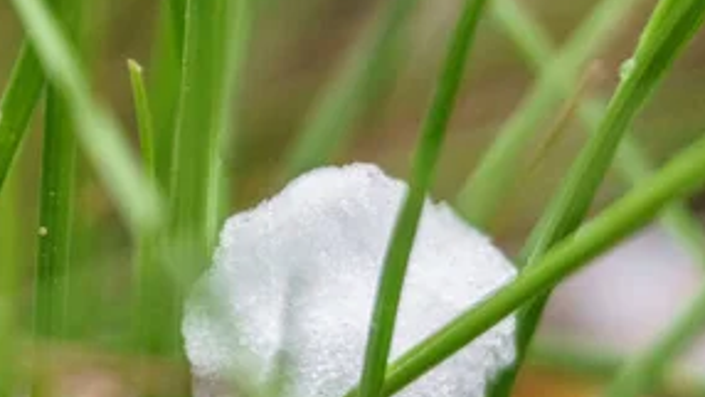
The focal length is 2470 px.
**In three-dimensional space, how far apart are the surface at (343,299) and the white ice fragment at (329,306)?**
1 millimetre

**distance from camera to the white ice fragment at (329,306)?**
114 millimetres

**Give me the depth of the surface at (353,198).**
114 millimetres

**Let me know the depth of the surface at (343,299).**
115 millimetres

